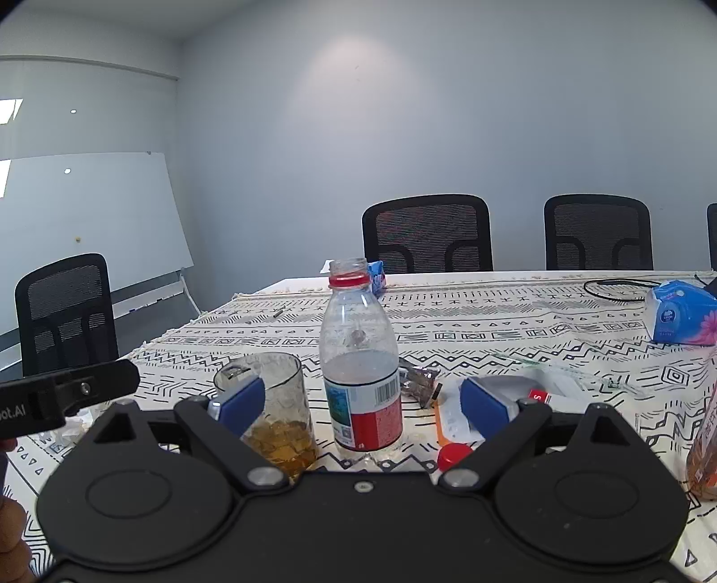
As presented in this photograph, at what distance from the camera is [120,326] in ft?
5.622

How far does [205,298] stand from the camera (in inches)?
93.23

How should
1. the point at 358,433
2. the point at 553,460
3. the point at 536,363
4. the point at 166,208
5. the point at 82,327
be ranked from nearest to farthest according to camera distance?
the point at 553,460 → the point at 358,433 → the point at 536,363 → the point at 82,327 → the point at 166,208

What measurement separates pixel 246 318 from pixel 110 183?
1801mm

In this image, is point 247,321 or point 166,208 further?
point 166,208

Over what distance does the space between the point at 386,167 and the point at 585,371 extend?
165.7 cm

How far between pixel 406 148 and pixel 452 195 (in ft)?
2.550

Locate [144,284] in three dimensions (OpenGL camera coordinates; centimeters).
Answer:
(-144.1, 12.8, -187.4)

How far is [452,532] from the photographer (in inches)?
1.69

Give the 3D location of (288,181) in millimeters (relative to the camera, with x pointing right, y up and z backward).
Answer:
(-459, 765, -1964)

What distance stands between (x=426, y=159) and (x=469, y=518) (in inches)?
73.44

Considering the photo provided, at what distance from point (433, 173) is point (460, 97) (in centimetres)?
47.9

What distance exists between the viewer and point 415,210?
1.150m

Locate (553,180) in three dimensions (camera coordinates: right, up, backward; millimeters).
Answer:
(1007, 652, -1472)

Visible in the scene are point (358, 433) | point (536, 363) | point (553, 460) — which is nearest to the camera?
point (553, 460)

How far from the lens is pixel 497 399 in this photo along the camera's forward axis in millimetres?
99

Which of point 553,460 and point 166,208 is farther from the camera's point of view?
point 166,208

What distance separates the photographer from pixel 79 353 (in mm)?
725

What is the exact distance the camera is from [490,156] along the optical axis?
1566 mm

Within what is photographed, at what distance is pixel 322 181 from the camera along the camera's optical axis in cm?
190.0

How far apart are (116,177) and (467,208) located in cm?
214.0

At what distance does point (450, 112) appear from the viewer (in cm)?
157.5

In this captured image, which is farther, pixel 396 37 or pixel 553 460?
pixel 396 37
